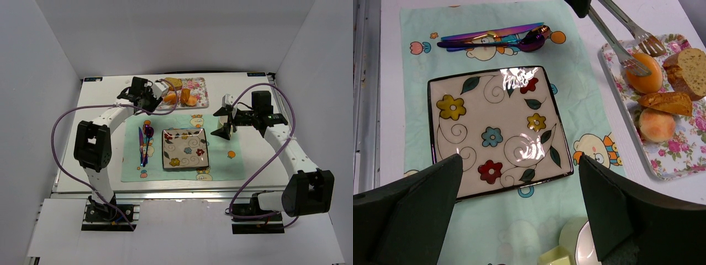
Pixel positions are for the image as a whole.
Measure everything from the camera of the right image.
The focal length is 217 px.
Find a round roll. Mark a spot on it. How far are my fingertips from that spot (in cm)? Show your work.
Where the fingertips would meet: at (520, 160), depth ≈ 14.9 cm
Round roll: at (656, 124), depth ≈ 36.9 cm
Forward = object depth - fingertip depth = 36.9 - 14.9 = 22.0 cm
Right of the fingertips ≈ 22.5 cm
Down from the fingertips ≈ -3.6 cm
Distance = √(forward² + right² + down²) = √(22.0² + 22.5² + (-3.6)²) = 31.7 cm
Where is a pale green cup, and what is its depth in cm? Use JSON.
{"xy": [584, 243], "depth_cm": 22.9}
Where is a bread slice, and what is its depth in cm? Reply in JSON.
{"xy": [689, 66], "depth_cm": 43.4}
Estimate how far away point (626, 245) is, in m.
0.078
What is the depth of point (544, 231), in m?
0.326
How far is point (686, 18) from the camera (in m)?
0.526
